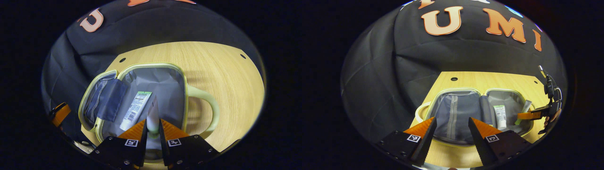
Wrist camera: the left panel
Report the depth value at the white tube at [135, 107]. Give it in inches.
8.2
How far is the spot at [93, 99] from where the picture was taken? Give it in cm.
29.1
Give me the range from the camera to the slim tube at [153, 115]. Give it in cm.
11.8
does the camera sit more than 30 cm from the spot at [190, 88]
No.
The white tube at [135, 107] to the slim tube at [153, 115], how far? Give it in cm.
10.5
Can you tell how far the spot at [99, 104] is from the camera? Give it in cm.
26.3
